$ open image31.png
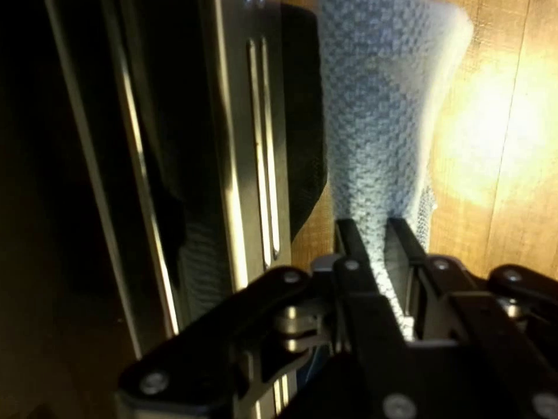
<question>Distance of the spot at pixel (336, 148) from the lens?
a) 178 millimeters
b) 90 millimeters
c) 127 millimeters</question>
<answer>a)</answer>
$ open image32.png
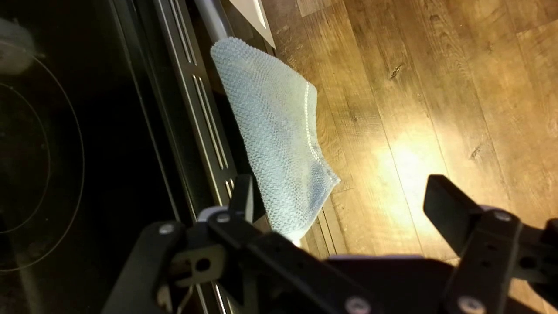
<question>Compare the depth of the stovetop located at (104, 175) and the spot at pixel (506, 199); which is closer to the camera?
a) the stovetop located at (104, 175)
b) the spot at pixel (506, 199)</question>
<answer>a)</answer>
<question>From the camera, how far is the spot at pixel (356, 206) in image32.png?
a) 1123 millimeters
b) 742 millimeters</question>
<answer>a)</answer>
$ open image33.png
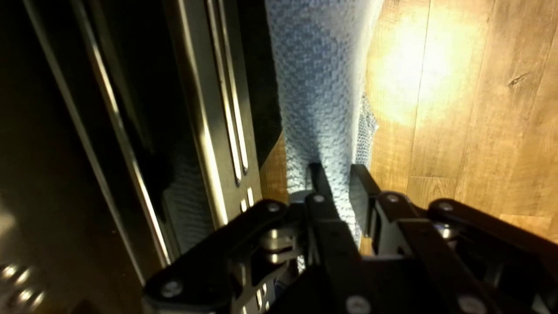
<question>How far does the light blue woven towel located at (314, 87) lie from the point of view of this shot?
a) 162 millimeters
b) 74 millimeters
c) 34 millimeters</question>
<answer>a)</answer>
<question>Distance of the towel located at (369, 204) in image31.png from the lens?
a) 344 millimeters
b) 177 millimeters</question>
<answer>b)</answer>
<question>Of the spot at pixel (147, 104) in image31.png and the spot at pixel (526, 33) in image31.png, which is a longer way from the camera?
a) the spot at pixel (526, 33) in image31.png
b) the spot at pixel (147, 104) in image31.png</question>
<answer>a)</answer>
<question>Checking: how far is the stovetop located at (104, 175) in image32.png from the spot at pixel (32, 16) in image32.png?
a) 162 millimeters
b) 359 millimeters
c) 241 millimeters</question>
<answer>a)</answer>
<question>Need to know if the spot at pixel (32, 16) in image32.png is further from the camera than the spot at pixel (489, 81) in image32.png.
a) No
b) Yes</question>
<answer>a)</answer>
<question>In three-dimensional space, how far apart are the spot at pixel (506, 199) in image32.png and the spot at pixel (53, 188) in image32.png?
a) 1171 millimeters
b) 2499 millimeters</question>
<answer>a)</answer>
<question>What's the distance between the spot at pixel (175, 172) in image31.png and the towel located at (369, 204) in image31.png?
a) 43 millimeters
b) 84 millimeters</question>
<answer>b)</answer>
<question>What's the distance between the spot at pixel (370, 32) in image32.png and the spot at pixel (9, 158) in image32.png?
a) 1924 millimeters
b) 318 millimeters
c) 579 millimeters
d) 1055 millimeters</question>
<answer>d)</answer>
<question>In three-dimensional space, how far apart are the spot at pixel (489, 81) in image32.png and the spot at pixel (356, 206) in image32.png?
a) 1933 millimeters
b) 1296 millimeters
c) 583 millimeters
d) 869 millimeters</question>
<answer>c)</answer>
